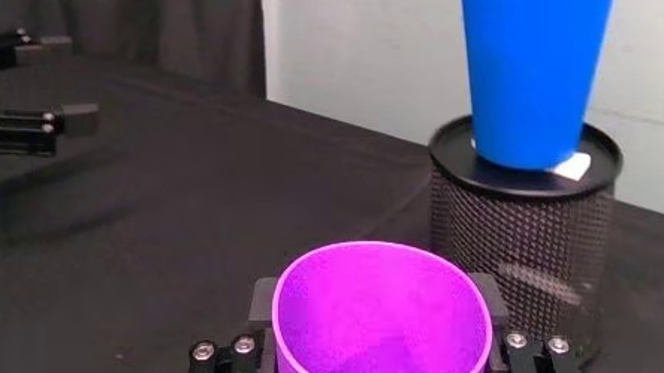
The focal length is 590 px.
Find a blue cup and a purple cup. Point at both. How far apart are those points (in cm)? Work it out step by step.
Blue cup: pixel (536, 9), depth ≈ 21.5 cm
Purple cup: pixel (383, 327), depth ≈ 16.7 cm
Gap in the image plane ≈ 11.5 cm
Depth gap = 21.5 - 16.7 = 4.8 cm
Straight-line distance = √(gap in the image plane² + depth gap²) = √(11.5² + 4.8²) = 12.5 cm
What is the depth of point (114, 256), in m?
0.37
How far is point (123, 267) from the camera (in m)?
0.36
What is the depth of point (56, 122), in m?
0.33
